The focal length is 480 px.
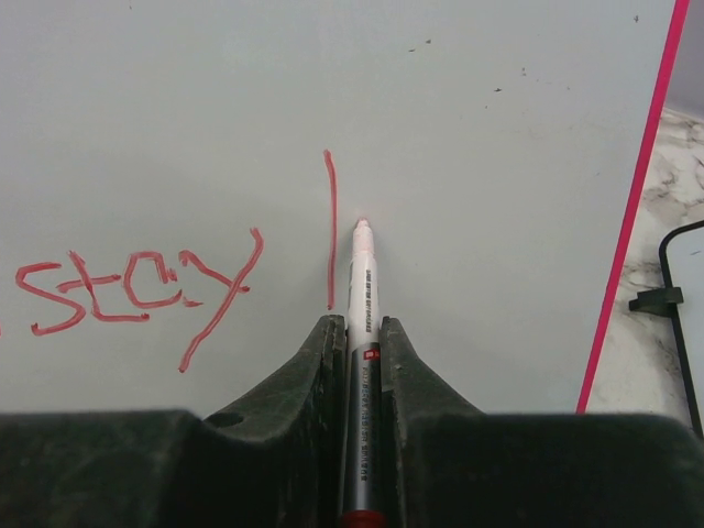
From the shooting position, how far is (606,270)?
0.749 ft

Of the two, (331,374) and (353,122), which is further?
(353,122)

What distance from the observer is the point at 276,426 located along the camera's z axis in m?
0.07

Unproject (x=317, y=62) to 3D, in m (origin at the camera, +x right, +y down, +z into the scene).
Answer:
(-0.012, -0.071, 0.169)

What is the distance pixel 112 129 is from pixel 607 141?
195mm

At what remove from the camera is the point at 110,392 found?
0.22m

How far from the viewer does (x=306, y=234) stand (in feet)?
0.65

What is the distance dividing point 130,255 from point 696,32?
21.01 inches

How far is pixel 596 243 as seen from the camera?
220 millimetres

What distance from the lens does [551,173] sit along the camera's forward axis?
201mm

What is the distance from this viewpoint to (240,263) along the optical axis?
20.0 cm

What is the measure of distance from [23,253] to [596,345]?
0.27 metres

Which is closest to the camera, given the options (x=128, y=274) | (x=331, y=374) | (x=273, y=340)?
(x=331, y=374)

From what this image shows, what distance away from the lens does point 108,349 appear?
0.21 meters

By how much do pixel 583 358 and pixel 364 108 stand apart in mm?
180

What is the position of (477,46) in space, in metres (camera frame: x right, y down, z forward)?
(0.047, -0.080, 0.174)

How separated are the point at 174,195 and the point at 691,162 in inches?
19.83

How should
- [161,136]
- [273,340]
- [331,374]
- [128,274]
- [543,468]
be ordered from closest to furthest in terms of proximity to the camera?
1. [543,468]
2. [331,374]
3. [161,136]
4. [128,274]
5. [273,340]

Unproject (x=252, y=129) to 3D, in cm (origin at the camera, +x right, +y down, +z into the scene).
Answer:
(-3.6, -4.9, 17.7)

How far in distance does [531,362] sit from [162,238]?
0.19 m

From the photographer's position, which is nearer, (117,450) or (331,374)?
(117,450)

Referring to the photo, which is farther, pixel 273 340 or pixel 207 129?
pixel 273 340

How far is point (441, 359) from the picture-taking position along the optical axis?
237mm
